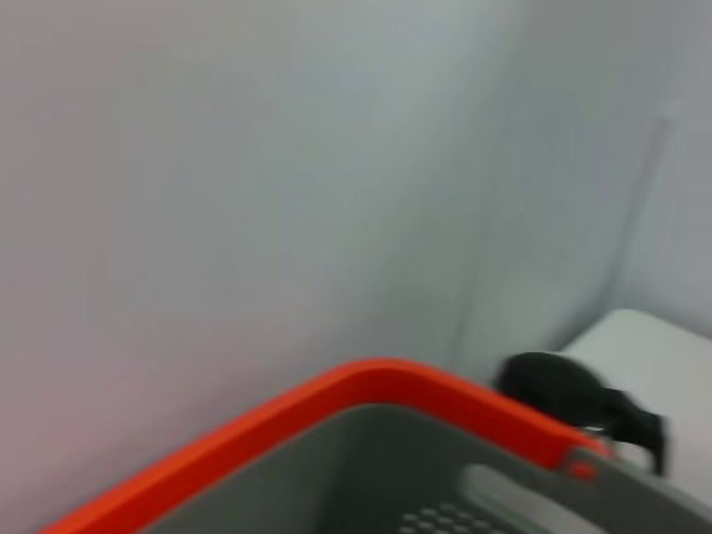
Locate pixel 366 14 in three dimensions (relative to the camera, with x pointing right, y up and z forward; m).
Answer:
(0.005, 0.118, 0.354)

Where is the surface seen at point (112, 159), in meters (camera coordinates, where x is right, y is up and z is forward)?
(-0.090, 0.040, 0.282)

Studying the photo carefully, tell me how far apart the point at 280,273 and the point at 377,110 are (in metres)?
0.098

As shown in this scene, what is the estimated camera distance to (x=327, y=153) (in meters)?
0.375

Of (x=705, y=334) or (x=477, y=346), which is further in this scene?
(x=705, y=334)

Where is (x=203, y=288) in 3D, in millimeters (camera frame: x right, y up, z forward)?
(-70, -10, 348)

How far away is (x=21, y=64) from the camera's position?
0.795ft

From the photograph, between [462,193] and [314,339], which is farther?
[462,193]

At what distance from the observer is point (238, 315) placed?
0.374m

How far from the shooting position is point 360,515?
0.436 m

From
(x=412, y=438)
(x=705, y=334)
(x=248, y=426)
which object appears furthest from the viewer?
(x=705, y=334)

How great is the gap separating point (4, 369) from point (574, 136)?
1.535 ft

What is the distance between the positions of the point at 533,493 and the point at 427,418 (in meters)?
0.076

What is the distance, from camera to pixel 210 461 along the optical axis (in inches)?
13.40

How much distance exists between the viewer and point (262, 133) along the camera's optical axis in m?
0.335

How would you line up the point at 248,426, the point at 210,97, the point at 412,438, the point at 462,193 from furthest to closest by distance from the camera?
the point at 462,193 → the point at 412,438 → the point at 248,426 → the point at 210,97

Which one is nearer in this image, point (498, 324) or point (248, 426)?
point (248, 426)

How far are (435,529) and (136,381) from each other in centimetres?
19.0

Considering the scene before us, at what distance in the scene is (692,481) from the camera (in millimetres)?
615

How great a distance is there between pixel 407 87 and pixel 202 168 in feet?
0.450

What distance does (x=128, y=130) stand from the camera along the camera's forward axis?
0.283 m

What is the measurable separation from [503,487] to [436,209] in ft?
0.564

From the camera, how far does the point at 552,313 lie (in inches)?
28.90
